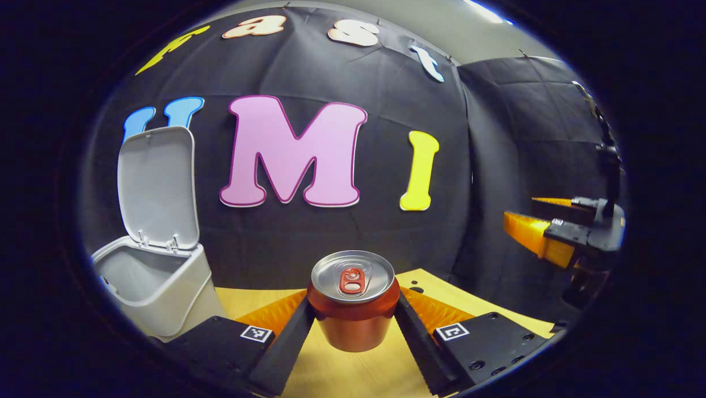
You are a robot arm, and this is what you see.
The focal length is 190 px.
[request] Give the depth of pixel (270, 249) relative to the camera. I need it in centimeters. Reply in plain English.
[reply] The distance between the lens and pixel (270, 249) is 44.2 cm.
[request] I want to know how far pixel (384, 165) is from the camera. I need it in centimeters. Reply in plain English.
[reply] Pixel (384, 165) appears at a camera distance of 51.5 cm.
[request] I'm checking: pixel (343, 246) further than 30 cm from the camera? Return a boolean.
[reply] true
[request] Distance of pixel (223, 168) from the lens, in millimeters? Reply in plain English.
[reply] Measured from the camera, pixel (223, 168) is 352 mm away.
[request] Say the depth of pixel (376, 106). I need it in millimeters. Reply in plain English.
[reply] Relative to the camera, pixel (376, 106) sits at a depth of 464 mm.
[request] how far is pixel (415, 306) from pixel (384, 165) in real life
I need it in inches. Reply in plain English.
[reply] In the real scene, pixel (384, 165) and pixel (415, 306) are separated by 18.2 in, point to point.
